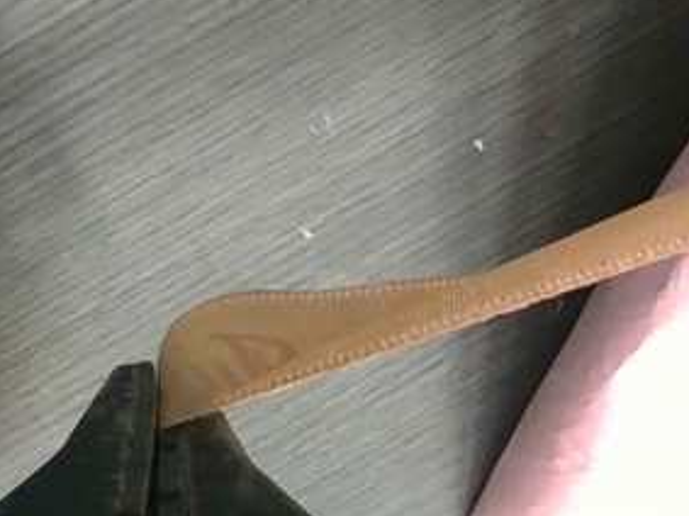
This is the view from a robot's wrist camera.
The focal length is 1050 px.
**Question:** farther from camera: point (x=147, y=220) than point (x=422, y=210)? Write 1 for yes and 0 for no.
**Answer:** 0

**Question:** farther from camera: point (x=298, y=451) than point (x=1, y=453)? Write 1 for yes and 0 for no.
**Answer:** 1

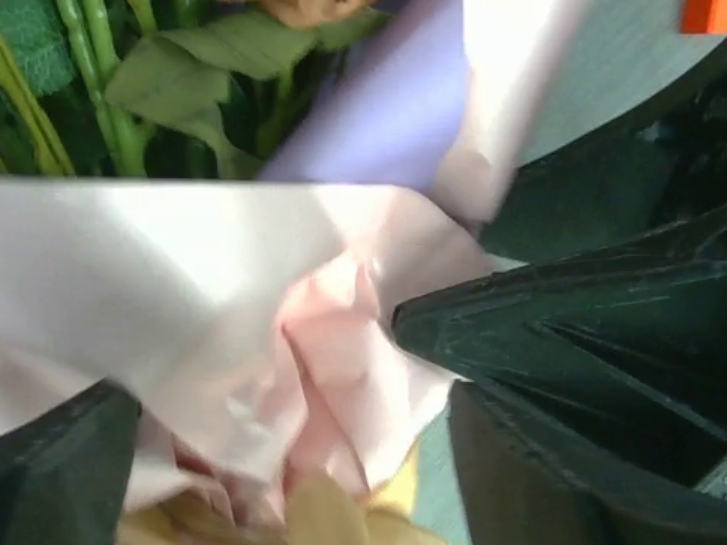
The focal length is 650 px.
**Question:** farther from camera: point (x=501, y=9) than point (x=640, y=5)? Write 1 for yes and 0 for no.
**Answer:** 0

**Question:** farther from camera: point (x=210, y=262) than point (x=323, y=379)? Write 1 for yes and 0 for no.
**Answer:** 0

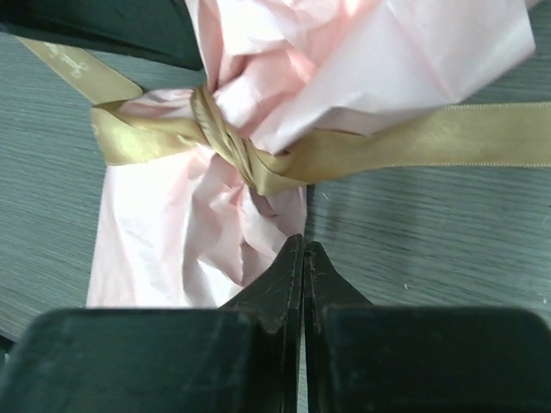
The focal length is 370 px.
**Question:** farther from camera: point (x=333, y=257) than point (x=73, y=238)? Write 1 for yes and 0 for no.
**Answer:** 0

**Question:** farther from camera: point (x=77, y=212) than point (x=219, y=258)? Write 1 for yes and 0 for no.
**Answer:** 1

